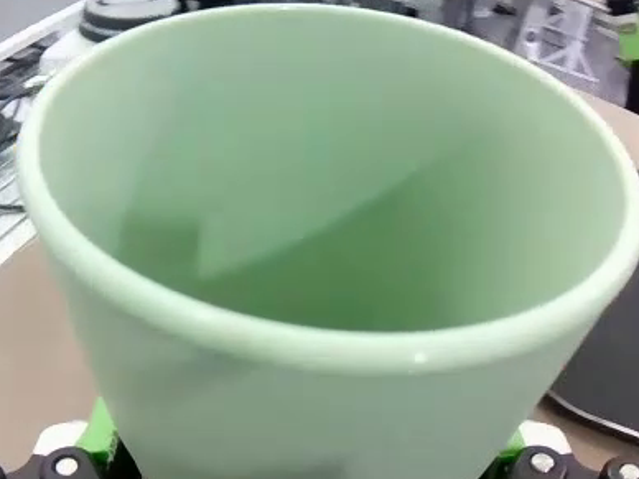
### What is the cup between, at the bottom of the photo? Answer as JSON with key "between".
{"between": "the gripper's fingers"}

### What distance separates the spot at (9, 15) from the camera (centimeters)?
Maybe 82.8 cm.

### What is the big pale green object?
a cup

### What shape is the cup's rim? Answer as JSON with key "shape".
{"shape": "round"}

